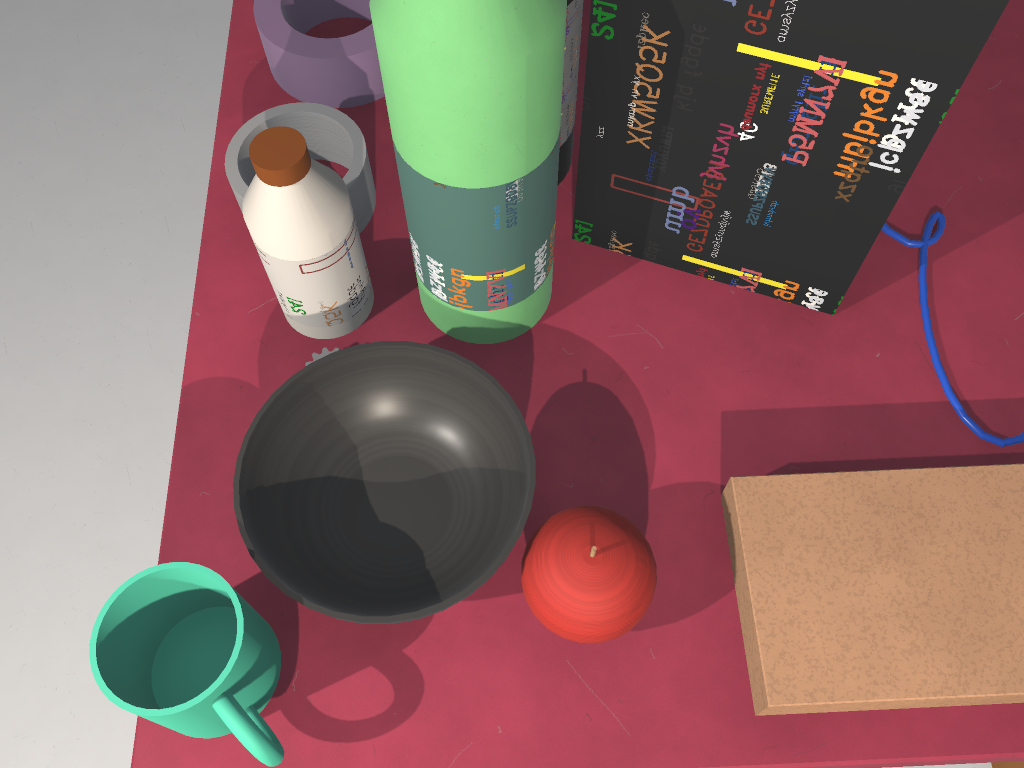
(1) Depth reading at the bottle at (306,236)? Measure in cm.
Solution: 51.7cm
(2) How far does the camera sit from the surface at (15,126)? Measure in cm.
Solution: 179.8cm
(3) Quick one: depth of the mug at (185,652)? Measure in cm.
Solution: 51.4cm
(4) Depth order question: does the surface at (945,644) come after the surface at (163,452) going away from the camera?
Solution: No
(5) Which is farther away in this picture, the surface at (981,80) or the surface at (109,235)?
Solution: The surface at (109,235)
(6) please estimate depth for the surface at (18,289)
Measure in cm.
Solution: 162.6cm
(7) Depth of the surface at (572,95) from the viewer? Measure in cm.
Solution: 60.2cm
